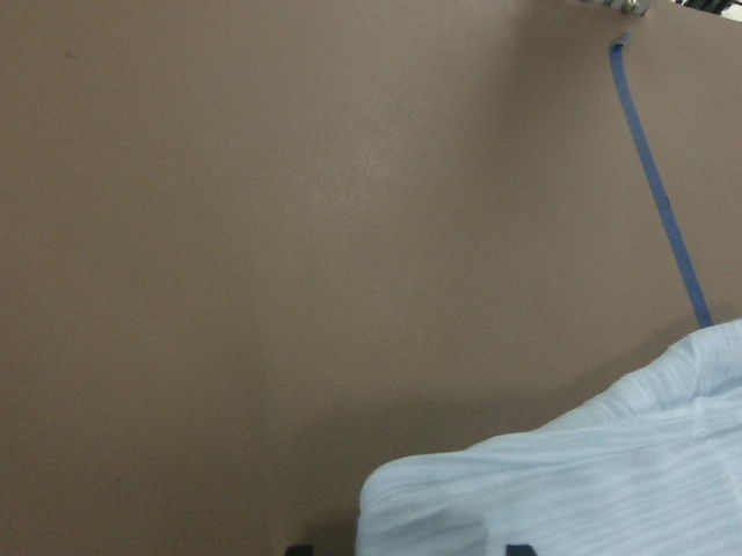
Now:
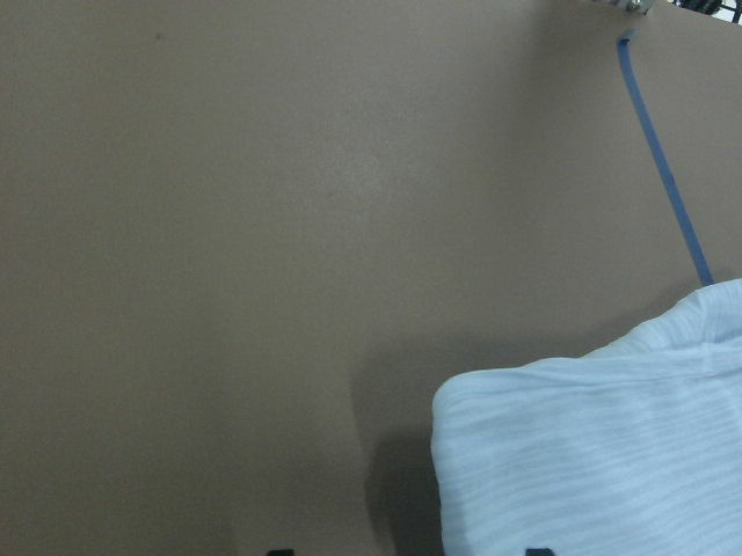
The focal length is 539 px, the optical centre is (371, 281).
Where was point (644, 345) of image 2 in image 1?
[624, 406]
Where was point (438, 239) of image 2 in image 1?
[392, 283]
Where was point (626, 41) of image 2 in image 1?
[620, 46]
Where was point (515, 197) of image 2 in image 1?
[484, 230]
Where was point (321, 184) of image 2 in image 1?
[257, 224]
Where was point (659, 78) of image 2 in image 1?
[656, 87]
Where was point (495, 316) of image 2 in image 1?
[455, 372]
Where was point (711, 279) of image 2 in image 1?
[709, 318]
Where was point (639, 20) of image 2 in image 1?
[635, 22]
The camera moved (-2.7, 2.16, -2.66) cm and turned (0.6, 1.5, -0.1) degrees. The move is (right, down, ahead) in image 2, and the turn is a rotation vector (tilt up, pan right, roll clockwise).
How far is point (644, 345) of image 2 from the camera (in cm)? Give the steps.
Same point in image 1: (624, 406)
Lens distortion: small
Corrected for the turn = (624, 406) rotated by (-0.6, -1.5, 0.1) degrees = (607, 411)
Disparity in y = 411 - 345 = 66 px
Pixels from centre = 411 - 281 = 130 px
Depth = (focal length * move down - pixels from centre * move ahead) / disparity = (539 * 2.16 - 130 * (-2.66)) / 66 = (1164.24 - (-345.8)) / 66 = 1510.04 / 66 = 22.9 cm
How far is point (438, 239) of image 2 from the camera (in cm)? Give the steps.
Same point in image 1: (392, 283)
Lens distortion: small
Corrected for the turn = (392, 283) rotated by (-0.6, -1.5, 0.1) degrees = (378, 289)
Disparity in x = 378 - 438 = -60 px
Pixels from centre = 378 - 371 = 7 px
Depth = (focal length * move right - pixels from centre * move ahead) / disparity = (539 * (-2.7) - 7 * (-2.66)) / (-60) = (-1455.3 - (-18.62)) / (-60) = -1436.68 / (-60) = 23.9 cm
